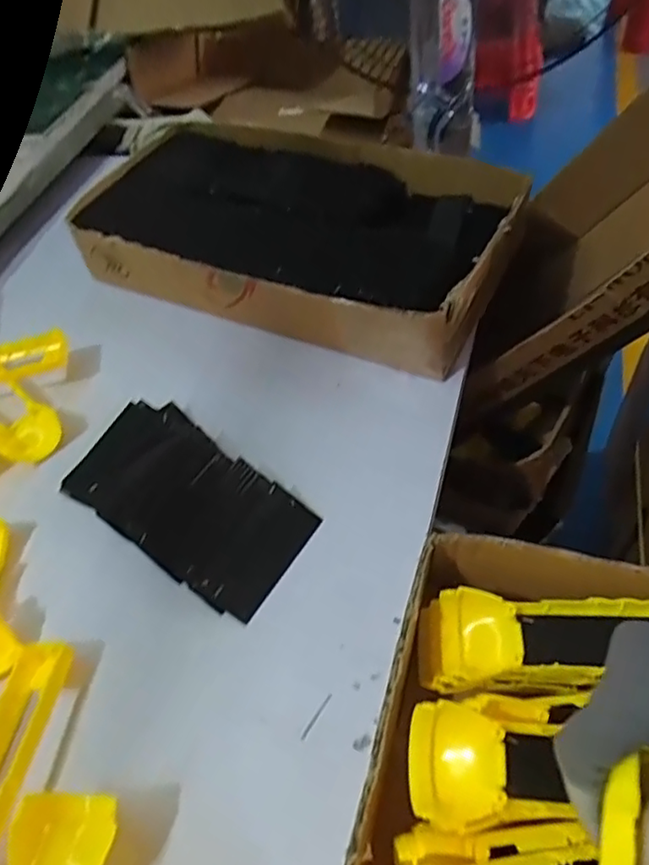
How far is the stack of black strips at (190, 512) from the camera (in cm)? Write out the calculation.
Endpoints: (101, 436), (283, 576)
Actual span ≈ 17.1 cm
Span in pixels = √((283 - 101)² + (576 - 436)²) = 230 px
Focal length ≈ 620 px
Depth = focal length · actual span / span in pixels = 620 · 17.1 / 230 = 46.1 cm
